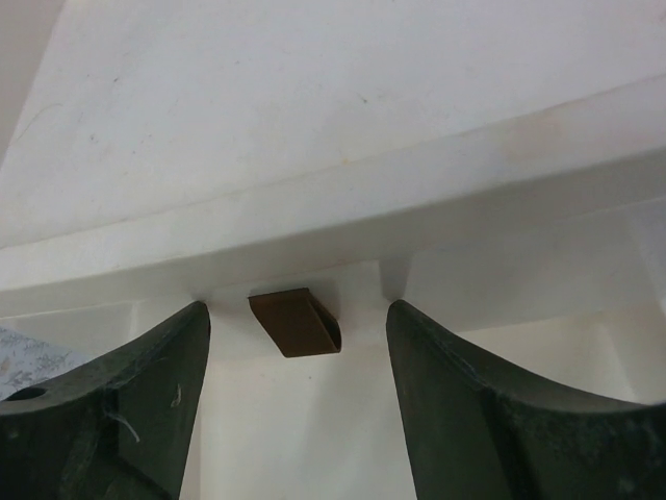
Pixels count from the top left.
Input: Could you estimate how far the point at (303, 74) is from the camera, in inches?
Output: 6.8 in
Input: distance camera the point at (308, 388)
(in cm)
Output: 25.9 cm
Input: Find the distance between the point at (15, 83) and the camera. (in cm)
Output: 19.8 cm
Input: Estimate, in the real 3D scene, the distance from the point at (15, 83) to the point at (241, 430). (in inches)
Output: 8.5 in
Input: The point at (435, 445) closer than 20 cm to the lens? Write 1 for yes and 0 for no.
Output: 1
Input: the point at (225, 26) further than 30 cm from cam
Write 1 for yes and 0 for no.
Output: 0
